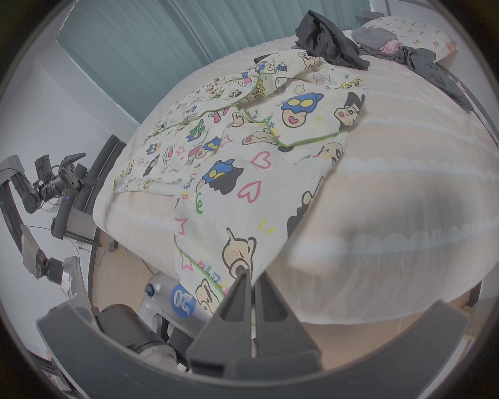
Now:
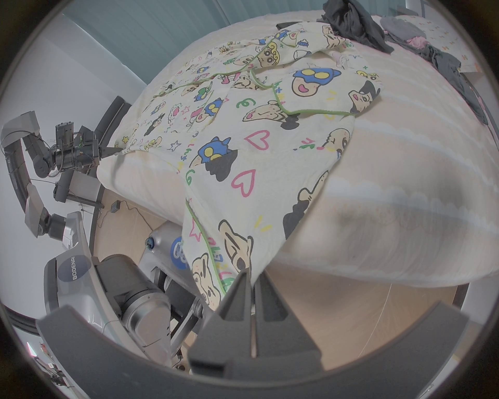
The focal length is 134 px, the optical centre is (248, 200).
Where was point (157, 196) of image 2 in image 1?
[150, 254]
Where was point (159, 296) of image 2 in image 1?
[164, 348]
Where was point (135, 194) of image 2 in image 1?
[129, 248]
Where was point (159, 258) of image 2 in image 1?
[160, 305]
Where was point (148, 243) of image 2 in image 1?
[147, 291]
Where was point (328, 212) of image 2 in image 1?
[324, 274]
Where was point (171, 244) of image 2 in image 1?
[171, 291]
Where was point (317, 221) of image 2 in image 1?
[314, 284]
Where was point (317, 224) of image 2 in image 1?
[314, 288]
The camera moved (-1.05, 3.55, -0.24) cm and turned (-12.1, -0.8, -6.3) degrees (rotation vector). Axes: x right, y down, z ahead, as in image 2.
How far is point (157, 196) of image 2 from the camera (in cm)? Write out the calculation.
In image 1: (150, 254)
Lens distortion: too large to triangulate
Depth ≈ 18.9 cm
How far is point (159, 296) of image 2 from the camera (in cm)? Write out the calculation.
In image 1: (164, 348)
Lens distortion: too large to triangulate
Depth ≈ 19.8 cm
